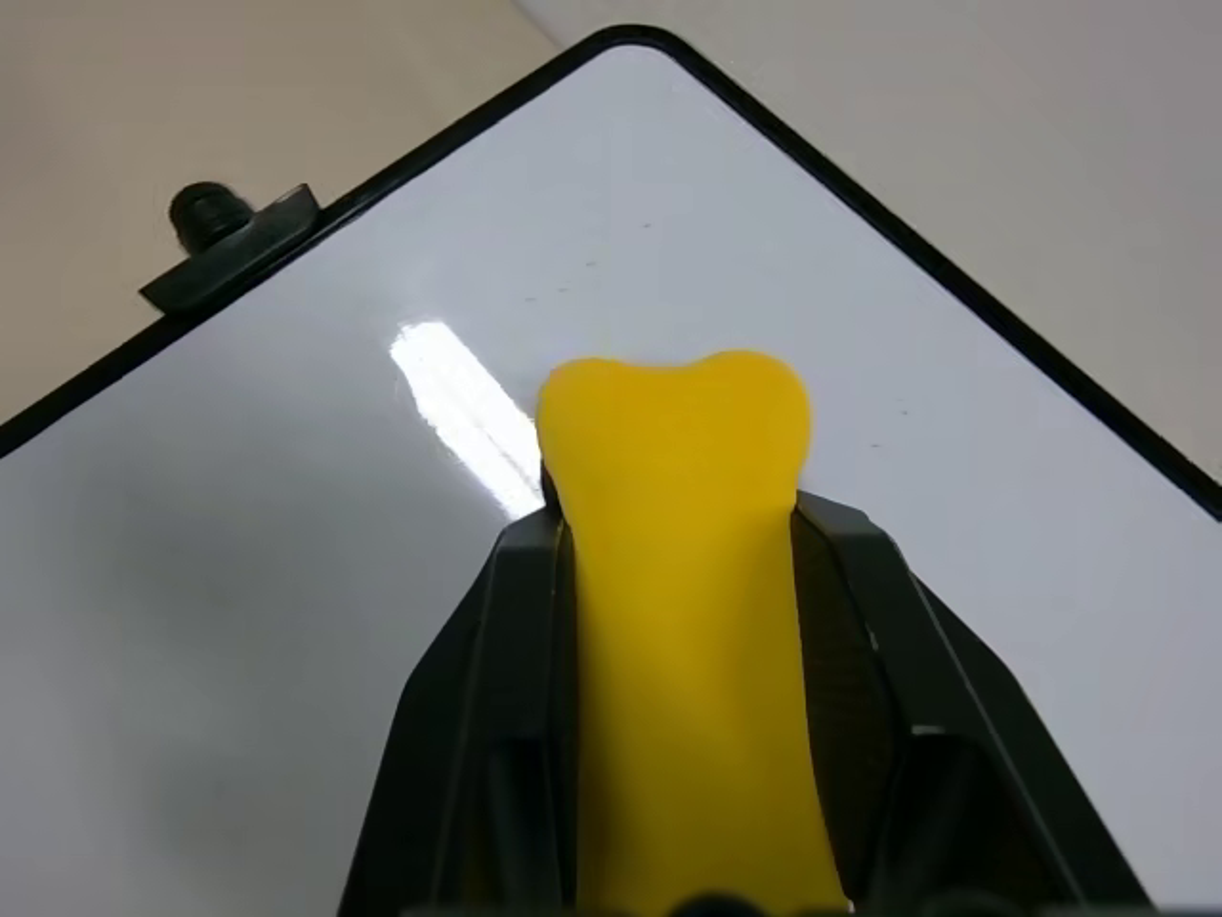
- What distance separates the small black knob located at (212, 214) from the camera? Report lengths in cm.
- 12.2 centimeters
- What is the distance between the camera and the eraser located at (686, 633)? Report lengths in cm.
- 8.7 centimeters
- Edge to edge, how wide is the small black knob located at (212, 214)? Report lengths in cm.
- 1.1 centimeters
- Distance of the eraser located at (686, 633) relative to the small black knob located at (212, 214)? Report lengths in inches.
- 4.0 inches
